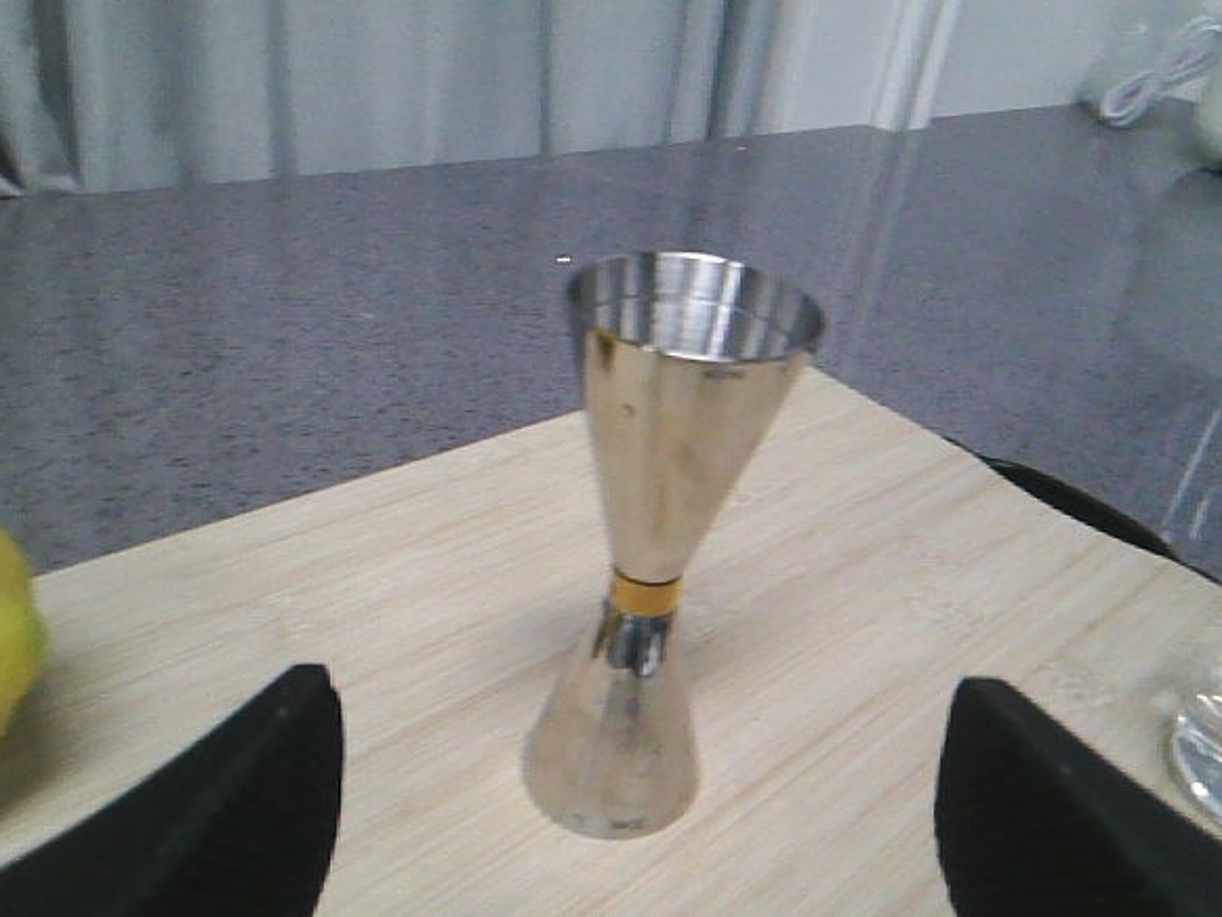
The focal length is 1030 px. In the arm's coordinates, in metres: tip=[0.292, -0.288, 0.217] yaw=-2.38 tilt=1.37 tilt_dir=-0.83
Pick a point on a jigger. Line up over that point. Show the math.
Jigger: pixel (676, 442)
Going straight down, the gripper lands: below the image
Error right in the image ≈ 0.005 m
Error up in the image ≈ 0.068 m
Image right, in the arm's axes = (cos(yaw), sin(yaw)) = (cos(-2.38), sin(-2.38)) = (-0.724, -0.690)
Image up, in the arm's axes = (-sin(yaw), cos(yaw)) = (0.690, -0.724)
Move = error right * image right + error up * image up = 0.005 * (-0.724, -0.690) + 0.068 * (0.690, -0.724) = (0.043, -0.053) m
Target = tip + move = (0.292, -0.288) + (0.043, -0.053) = (0.335, -0.341) m
Distance to move = sqrt(0.043^2 + (-0.053)^2) = 0.068 m
Lined up before moving (within 0.02 m)? 0.068 >= 0.02, so no
